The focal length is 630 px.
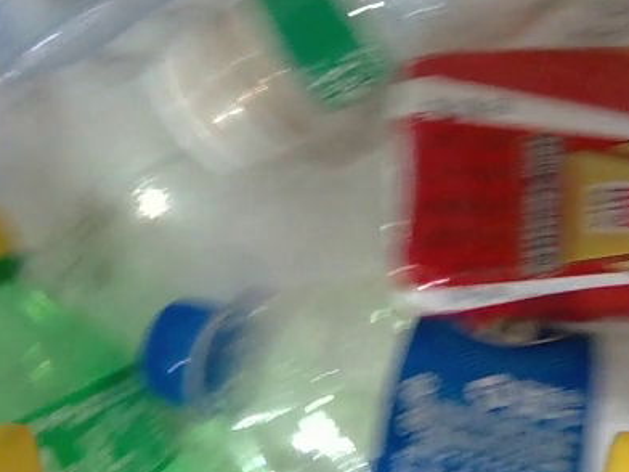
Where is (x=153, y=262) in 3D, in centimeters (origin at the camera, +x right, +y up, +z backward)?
(-5.3, -0.9, -21.0)

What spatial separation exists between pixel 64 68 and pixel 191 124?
86 mm

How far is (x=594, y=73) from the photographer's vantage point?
0.123 meters

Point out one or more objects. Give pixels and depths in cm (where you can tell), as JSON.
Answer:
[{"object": "green bottle", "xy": [63, 455], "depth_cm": 16.3}, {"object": "clear blue-labelled bottle", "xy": [480, 455]}]

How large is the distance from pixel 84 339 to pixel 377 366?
0.087 m

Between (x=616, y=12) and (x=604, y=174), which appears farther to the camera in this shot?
(x=616, y=12)

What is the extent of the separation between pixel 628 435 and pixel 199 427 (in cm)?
14.9

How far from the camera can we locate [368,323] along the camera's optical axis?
19.1cm

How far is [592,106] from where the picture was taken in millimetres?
118

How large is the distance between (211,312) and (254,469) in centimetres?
6.4

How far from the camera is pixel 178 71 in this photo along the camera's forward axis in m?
0.153

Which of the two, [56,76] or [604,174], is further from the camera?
[56,76]

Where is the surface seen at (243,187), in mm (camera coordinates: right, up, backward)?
(-22, 15, -198)

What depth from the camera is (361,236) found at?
189mm

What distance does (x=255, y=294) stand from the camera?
20.1 centimetres

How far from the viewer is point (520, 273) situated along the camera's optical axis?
0.409 feet

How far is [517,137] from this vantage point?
0.398 ft

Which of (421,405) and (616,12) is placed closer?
(421,405)
